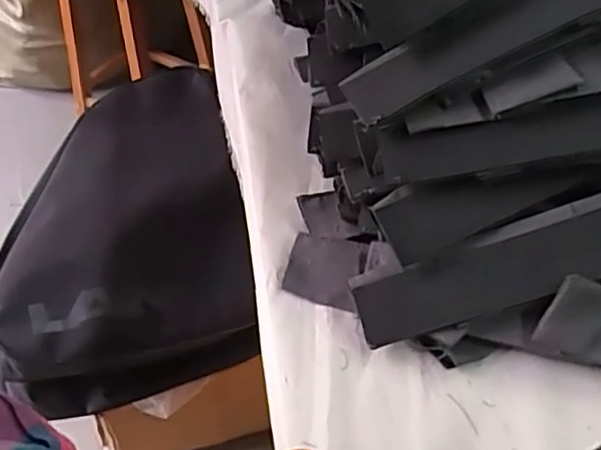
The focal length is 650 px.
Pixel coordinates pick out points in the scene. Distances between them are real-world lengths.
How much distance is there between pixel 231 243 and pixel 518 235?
1.731ft

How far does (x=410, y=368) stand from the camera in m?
0.385

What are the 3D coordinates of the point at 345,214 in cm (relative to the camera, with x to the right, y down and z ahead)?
(2.9, -0.7, 43.7)

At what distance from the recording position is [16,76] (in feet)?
5.635

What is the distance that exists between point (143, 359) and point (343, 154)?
432 mm

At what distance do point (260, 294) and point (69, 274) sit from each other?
46.1cm

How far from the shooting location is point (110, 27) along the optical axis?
145.6 centimetres

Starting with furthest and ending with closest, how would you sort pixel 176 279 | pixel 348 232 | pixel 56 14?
1. pixel 56 14
2. pixel 176 279
3. pixel 348 232

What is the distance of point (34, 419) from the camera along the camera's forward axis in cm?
30.5

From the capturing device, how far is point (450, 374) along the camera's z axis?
1.258 ft

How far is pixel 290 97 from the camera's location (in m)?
0.544

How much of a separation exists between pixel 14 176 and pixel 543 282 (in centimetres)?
152.2

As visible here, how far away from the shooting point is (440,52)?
403 mm

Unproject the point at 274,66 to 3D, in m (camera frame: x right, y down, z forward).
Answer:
(-0.024, -0.140, 0.568)

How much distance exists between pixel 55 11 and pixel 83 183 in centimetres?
81.0

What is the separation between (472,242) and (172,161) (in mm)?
600

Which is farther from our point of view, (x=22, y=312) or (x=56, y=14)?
(x=56, y=14)

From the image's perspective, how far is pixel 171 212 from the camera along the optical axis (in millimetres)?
873

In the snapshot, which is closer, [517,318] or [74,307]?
[517,318]

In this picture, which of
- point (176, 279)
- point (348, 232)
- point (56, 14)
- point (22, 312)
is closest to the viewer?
point (348, 232)

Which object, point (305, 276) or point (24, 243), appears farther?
point (24, 243)

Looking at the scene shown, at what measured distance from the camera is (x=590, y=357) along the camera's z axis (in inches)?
14.83

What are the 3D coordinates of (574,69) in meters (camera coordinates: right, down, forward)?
(0.157, -0.090, 0.392)
